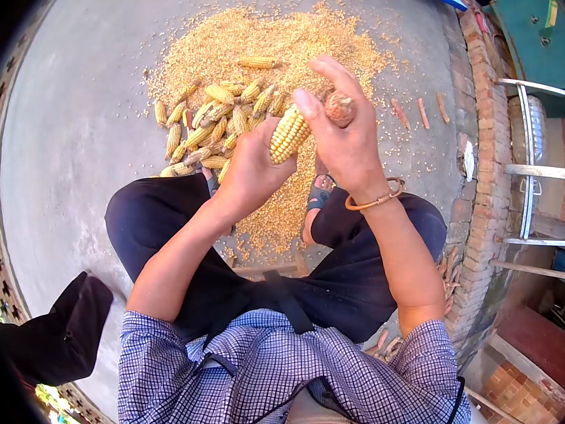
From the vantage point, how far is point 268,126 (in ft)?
0.739

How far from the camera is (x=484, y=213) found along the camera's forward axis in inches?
27.40

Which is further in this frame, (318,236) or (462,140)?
(462,140)

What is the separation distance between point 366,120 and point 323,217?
439 mm

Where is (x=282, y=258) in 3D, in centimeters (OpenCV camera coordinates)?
(0.0, 16.7, 78.0)

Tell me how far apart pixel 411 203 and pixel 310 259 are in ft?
1.752

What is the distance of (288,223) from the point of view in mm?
755

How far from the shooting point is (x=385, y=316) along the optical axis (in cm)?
36.6

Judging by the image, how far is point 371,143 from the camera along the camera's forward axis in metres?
0.183

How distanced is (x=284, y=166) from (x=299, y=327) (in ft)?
0.867

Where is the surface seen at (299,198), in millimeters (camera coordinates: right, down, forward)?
(58, -46, 737)

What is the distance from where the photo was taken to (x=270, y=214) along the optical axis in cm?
74.6

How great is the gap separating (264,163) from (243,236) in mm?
557

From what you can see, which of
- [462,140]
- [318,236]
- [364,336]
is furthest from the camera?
[462,140]

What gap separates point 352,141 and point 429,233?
0.707 feet

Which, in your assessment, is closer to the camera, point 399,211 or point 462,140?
point 399,211

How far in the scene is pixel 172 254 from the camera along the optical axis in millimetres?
232

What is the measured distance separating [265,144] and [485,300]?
145.6 centimetres

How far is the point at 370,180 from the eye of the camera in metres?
0.188

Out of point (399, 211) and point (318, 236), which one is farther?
point (318, 236)

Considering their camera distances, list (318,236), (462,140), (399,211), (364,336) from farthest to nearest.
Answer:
(462,140), (318,236), (364,336), (399,211)

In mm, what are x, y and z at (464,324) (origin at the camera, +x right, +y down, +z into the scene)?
(1033, 672, 798)

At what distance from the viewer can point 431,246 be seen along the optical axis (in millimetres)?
276
